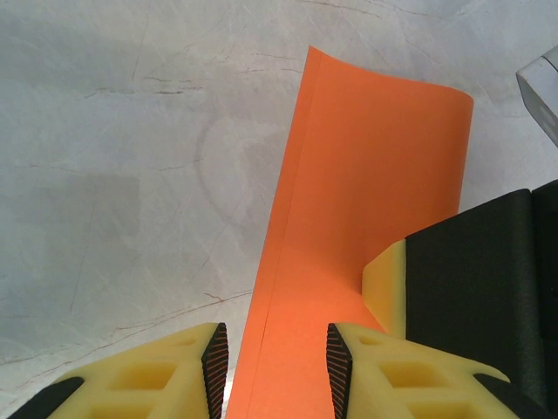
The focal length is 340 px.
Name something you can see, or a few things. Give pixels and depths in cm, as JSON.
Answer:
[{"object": "orange sheet", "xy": [367, 175], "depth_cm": 16.4}, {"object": "tabletop", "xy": [131, 175], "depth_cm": 11.8}]

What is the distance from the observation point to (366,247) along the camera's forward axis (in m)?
0.162

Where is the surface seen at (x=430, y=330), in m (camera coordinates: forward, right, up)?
(0.107, 0.049, -0.038)

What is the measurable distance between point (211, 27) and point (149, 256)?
89mm

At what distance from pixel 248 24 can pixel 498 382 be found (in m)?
0.140

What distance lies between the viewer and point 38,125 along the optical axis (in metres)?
0.105

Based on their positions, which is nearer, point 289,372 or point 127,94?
point 127,94

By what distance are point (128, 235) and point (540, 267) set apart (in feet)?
0.417

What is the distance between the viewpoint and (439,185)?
0.603 ft

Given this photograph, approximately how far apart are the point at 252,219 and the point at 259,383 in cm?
6.8

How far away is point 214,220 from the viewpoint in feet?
0.433

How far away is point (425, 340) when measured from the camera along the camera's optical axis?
108 mm

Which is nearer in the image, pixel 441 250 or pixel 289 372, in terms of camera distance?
pixel 441 250

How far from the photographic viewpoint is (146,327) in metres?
0.121

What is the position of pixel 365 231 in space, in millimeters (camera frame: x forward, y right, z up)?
(162, 43, -10)

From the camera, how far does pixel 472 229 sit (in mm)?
104

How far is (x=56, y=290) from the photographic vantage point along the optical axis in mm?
108

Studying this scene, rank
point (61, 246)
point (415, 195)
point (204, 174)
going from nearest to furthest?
point (61, 246) → point (204, 174) → point (415, 195)
